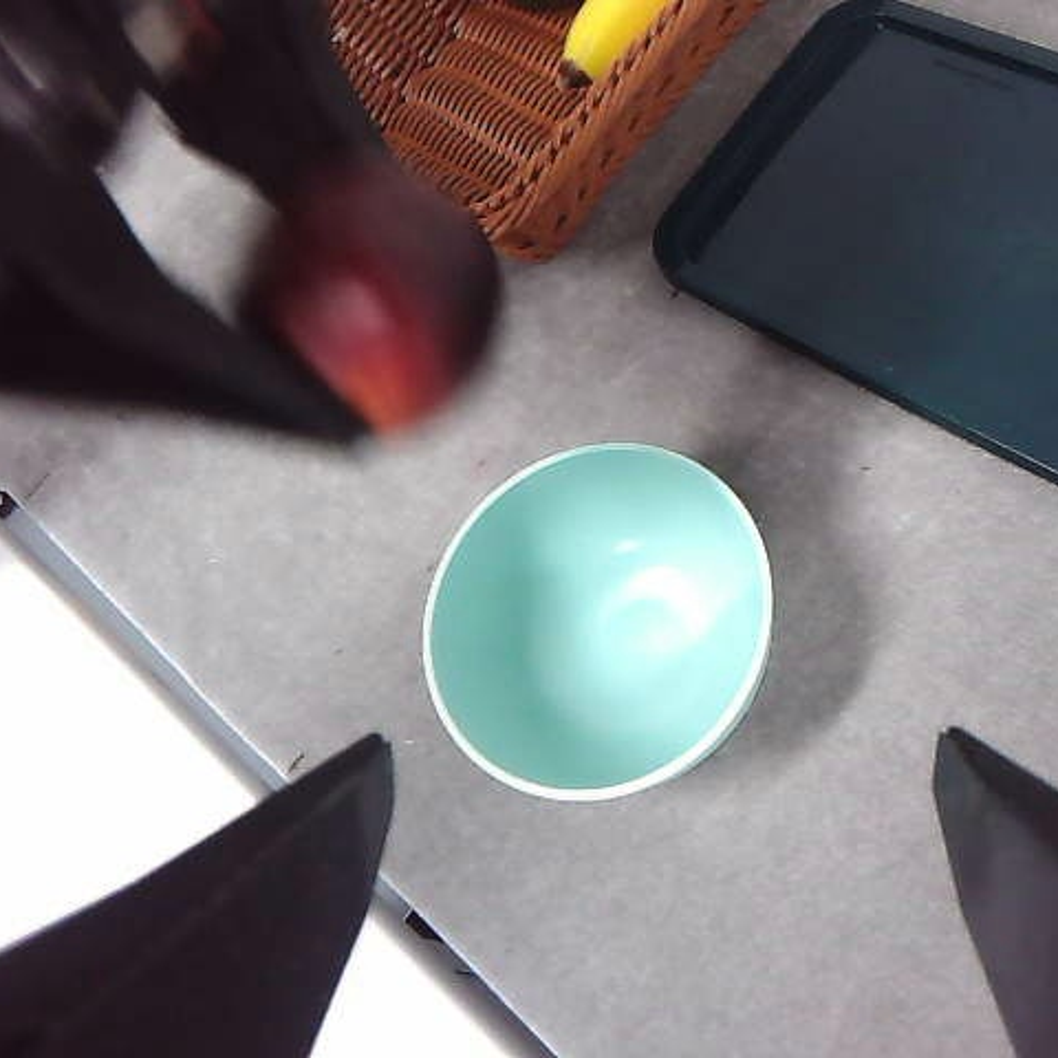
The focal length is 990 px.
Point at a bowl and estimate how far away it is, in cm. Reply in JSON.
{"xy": [598, 611], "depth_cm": 37.9}
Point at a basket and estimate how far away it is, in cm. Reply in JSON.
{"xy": [466, 100], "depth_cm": 49.3}
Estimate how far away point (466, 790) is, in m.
0.370
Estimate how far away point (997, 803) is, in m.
0.101
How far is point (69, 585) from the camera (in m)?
0.467
